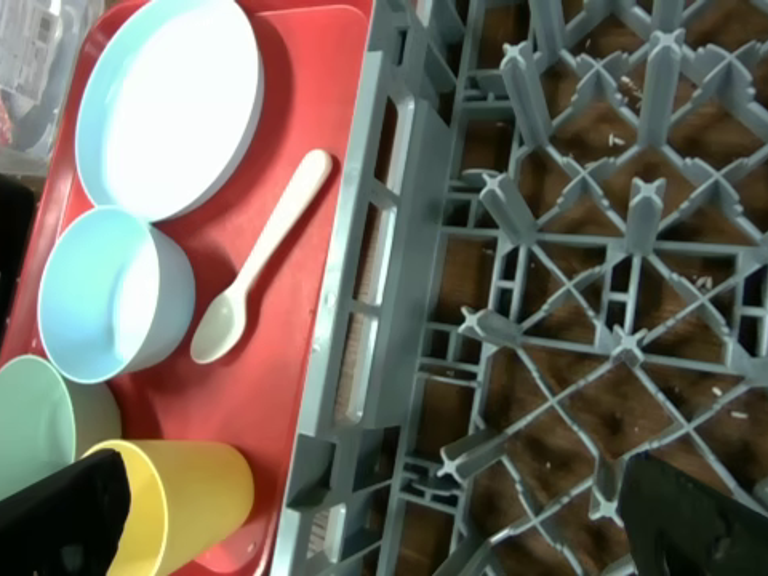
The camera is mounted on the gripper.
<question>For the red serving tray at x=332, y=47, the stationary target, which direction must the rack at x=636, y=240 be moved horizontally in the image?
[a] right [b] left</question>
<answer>[b]</answer>
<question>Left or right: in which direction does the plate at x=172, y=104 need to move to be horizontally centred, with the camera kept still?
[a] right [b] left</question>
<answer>[a]</answer>
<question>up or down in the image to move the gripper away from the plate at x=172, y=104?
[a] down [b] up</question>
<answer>[a]</answer>
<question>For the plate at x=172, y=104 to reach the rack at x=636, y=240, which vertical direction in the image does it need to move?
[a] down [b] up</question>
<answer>[a]</answer>
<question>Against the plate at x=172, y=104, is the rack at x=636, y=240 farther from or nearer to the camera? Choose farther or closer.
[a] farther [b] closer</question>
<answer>[b]</answer>
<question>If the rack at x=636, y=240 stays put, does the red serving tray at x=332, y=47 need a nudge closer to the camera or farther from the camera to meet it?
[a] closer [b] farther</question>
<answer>[a]</answer>
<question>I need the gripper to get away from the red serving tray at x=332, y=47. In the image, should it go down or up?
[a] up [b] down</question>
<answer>[b]</answer>
